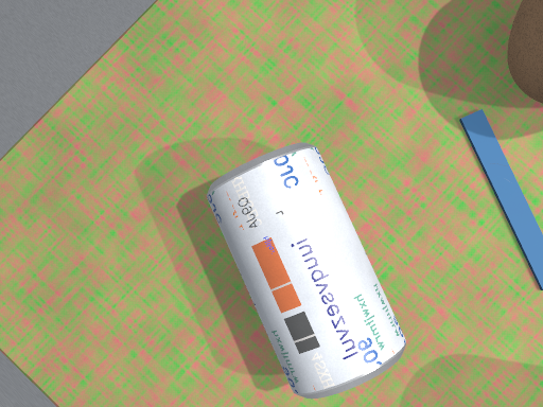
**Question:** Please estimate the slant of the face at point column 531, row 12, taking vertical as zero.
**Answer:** ~4 degrees

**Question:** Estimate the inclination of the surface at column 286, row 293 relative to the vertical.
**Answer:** ~64 degrees

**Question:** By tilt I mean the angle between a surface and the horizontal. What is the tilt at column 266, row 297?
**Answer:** ~49 degrees

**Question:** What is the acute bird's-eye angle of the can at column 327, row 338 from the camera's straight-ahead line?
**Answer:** ~23 degrees

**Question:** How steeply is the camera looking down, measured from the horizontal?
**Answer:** ~85 degrees

